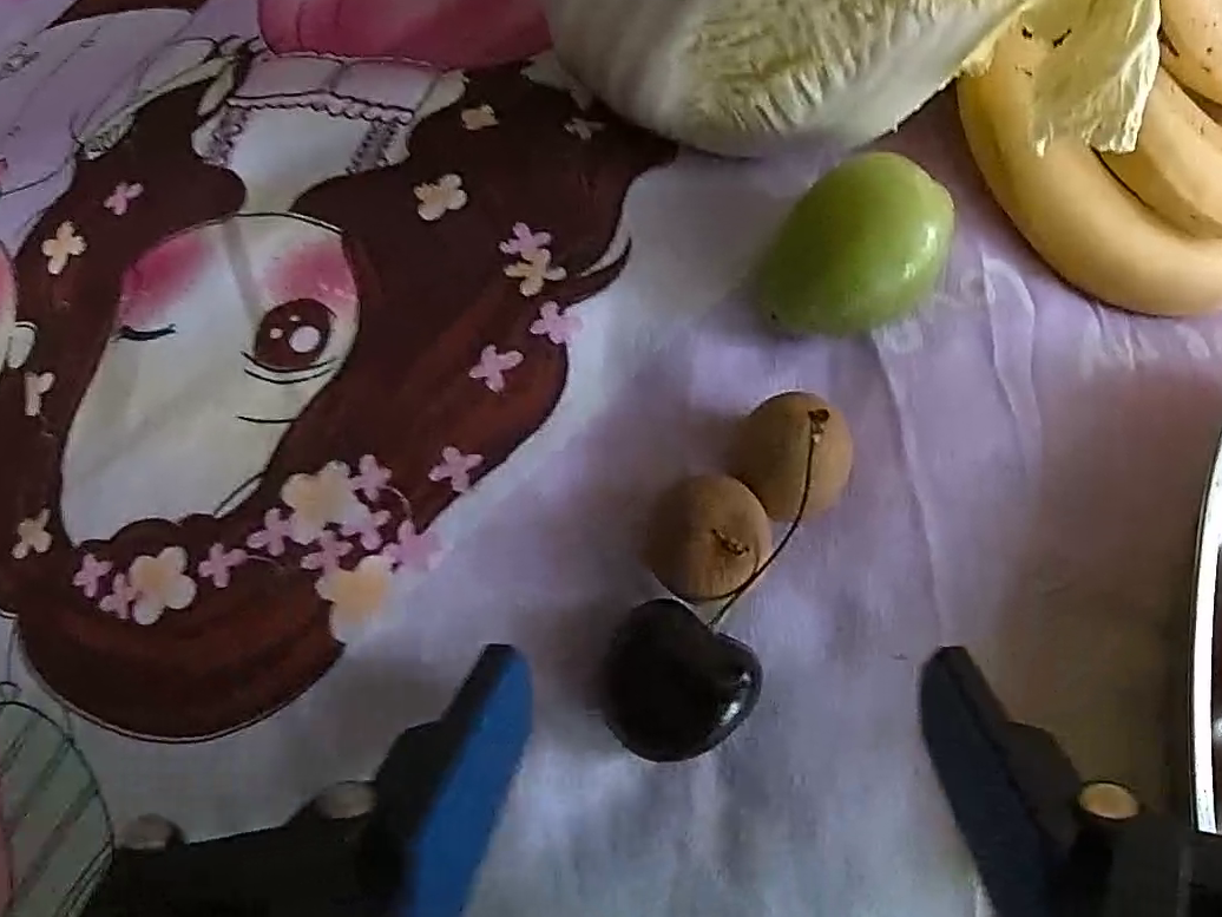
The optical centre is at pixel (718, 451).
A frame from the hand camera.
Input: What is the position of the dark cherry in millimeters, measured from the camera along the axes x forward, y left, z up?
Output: (125, 6, -40)
